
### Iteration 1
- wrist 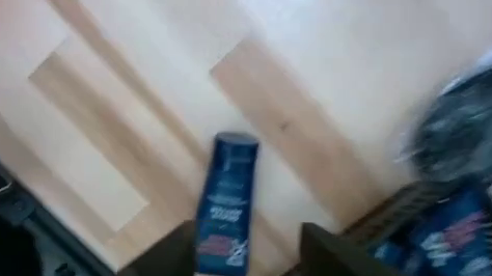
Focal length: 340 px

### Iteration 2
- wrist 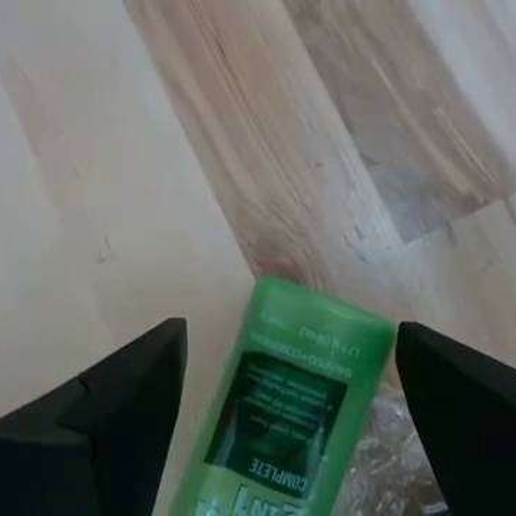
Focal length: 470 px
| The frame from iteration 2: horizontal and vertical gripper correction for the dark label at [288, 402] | Left: 0.1 centimetres, down: 1.1 centimetres. |
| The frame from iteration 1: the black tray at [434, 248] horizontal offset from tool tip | Right: 11.0 centimetres. |
